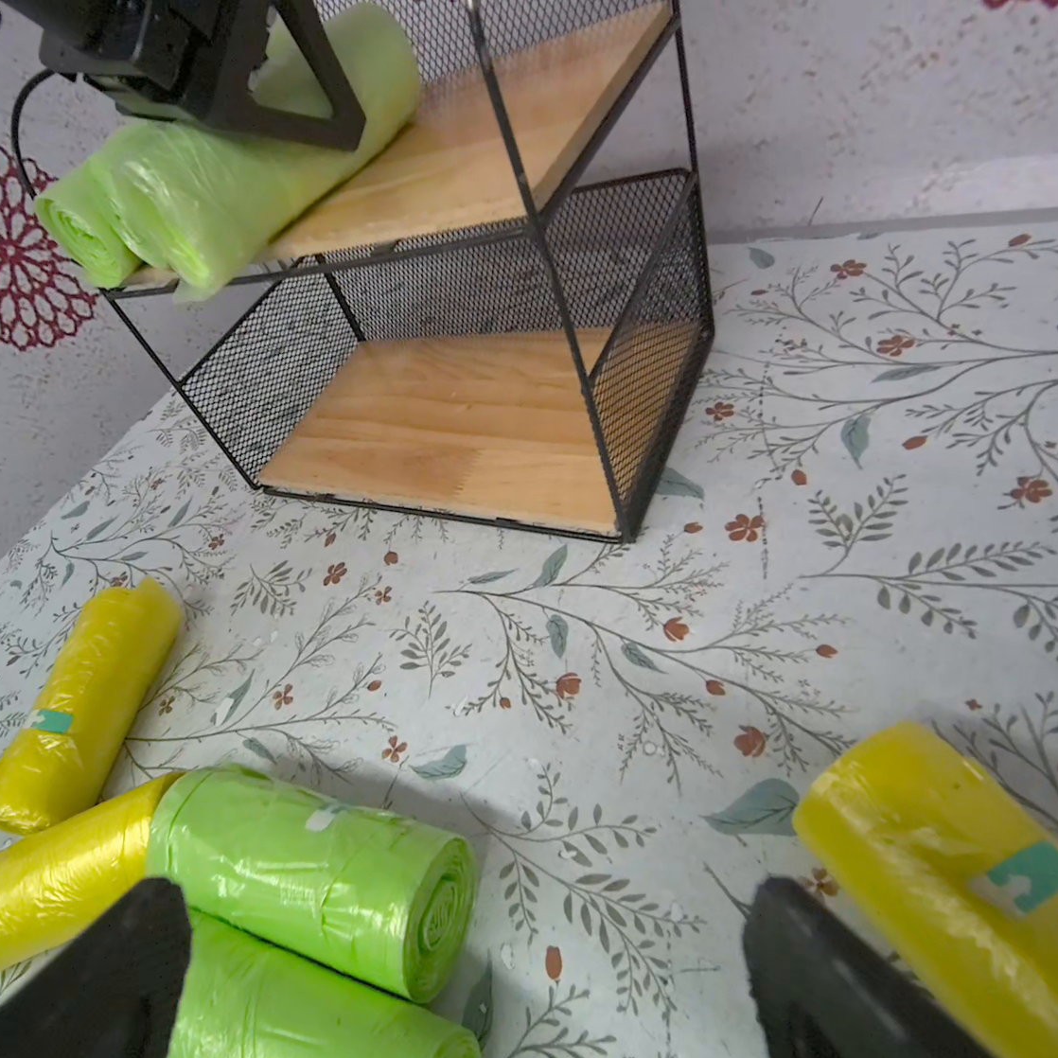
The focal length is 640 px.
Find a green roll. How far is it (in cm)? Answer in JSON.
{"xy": [349, 885], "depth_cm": 21.9}
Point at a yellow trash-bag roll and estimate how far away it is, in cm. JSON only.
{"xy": [46, 783], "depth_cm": 32.5}
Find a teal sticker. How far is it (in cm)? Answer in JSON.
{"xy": [1036, 872], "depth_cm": 15.7}
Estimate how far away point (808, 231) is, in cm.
45.3
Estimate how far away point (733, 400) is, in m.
0.356
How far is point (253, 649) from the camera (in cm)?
38.7
